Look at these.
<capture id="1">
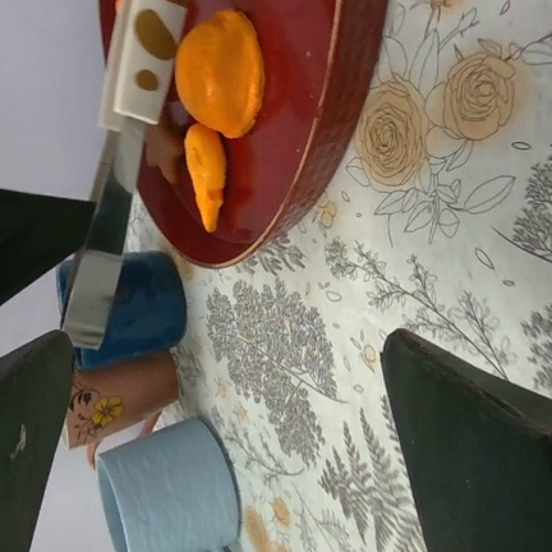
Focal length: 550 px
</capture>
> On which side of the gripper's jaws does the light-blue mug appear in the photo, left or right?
left
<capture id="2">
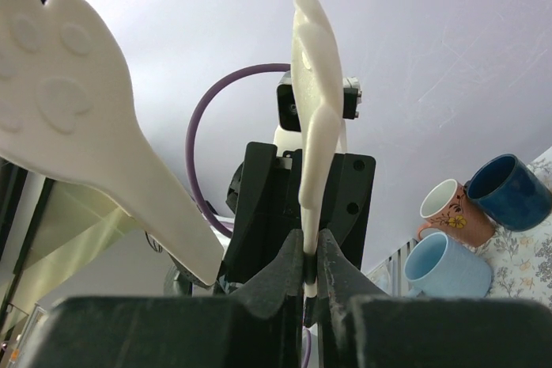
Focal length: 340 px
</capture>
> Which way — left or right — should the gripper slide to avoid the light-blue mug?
left
